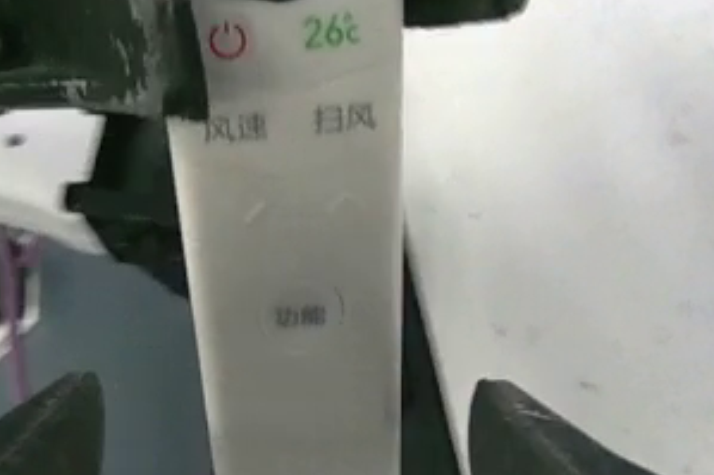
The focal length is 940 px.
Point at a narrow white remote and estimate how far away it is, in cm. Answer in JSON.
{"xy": [287, 180], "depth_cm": 12.1}
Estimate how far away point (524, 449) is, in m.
0.117
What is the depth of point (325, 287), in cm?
13.0
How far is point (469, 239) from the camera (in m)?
0.441
